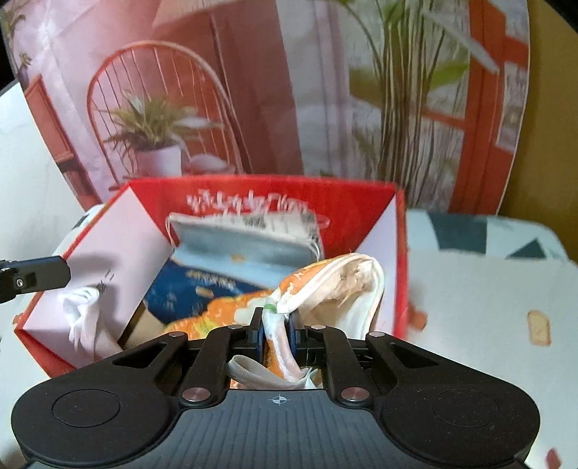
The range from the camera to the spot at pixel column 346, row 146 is 45.3 cm.
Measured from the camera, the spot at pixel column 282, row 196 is 24.2 cm away.
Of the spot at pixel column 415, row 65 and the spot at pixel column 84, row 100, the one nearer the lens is the spot at pixel column 415, row 65.
